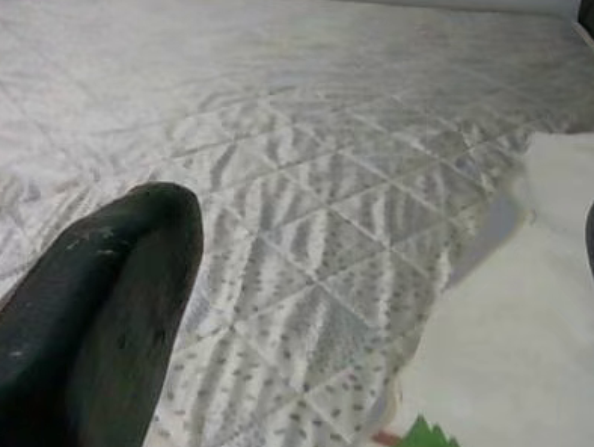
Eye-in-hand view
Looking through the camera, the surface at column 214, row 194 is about 711 mm away.
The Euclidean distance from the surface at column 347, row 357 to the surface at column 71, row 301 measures 473 mm.
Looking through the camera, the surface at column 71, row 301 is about 67 mm away.
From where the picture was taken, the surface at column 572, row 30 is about 1158 mm away.
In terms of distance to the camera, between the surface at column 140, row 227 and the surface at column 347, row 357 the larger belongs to the surface at column 347, row 357.
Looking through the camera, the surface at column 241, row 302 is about 574 mm away.
